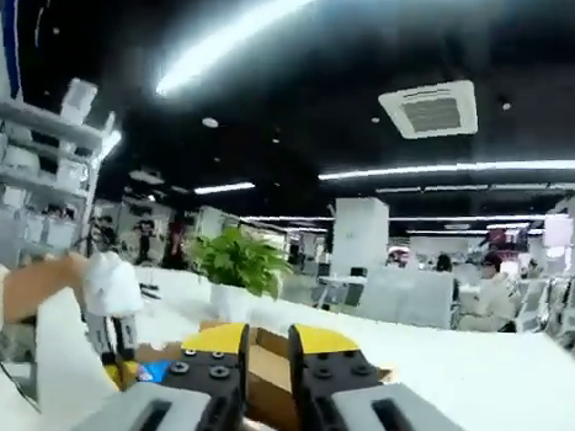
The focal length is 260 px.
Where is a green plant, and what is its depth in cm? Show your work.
Location: (233, 259)
Edges: (197, 240), (277, 283)
Span in the image = sqrt((277 - 197)^2 + (283 - 240)^2) = 91 px
Physical span: about 32.9 cm
Depth = focal length * physical span / span in the image = 260 * 32.9 / 91 = 94.0 cm
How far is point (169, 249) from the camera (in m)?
5.386
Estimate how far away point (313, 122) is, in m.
2.988
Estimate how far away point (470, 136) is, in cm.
222.1
